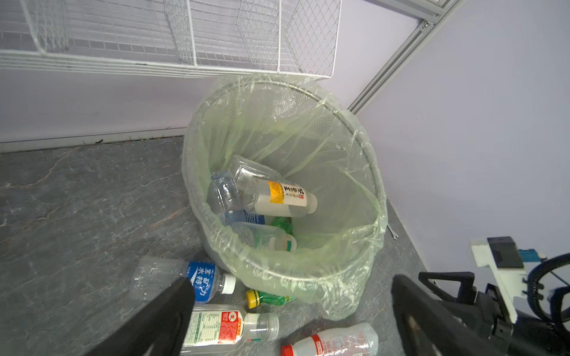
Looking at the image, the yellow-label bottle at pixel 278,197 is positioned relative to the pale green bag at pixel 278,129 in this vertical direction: down.
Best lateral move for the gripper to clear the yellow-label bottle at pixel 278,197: right.
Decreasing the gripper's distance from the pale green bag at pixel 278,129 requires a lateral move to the left.
